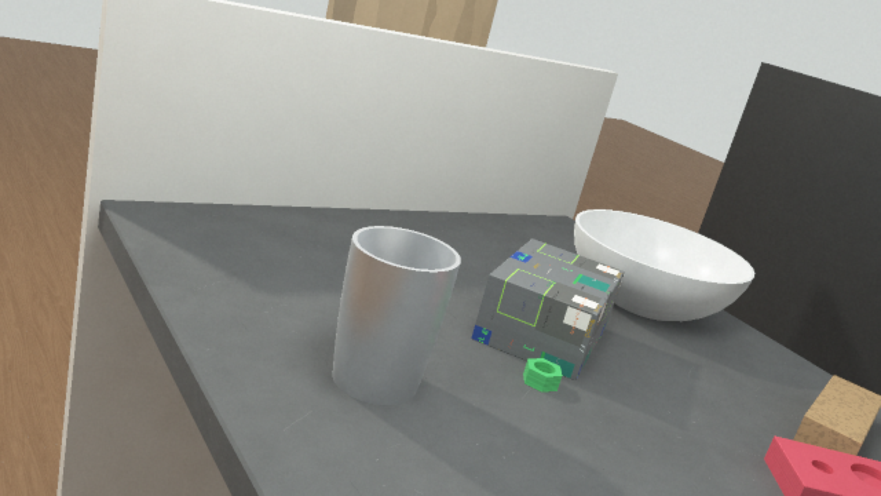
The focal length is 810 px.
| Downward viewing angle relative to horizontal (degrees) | 20° |
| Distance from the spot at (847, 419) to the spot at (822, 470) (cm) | 7.6 cm |
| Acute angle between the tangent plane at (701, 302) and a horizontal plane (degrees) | 65° |
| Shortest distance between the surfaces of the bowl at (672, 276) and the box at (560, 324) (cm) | 1.8 cm |
